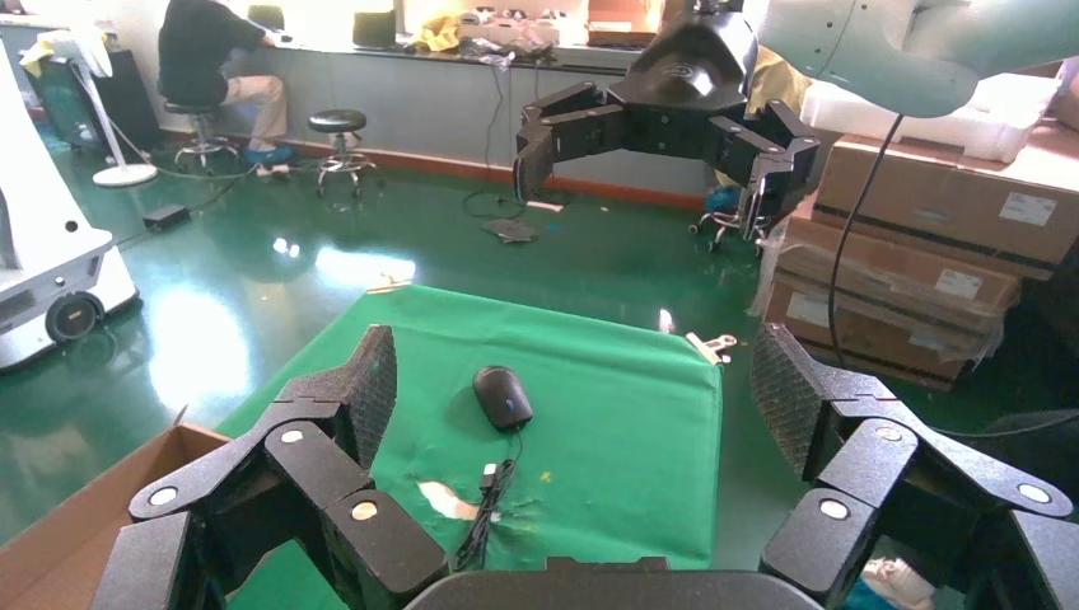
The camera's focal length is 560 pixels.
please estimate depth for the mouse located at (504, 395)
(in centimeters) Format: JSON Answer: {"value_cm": 70.3}
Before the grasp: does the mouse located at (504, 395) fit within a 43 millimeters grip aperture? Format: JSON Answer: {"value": false}
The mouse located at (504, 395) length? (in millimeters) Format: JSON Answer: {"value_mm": 94}
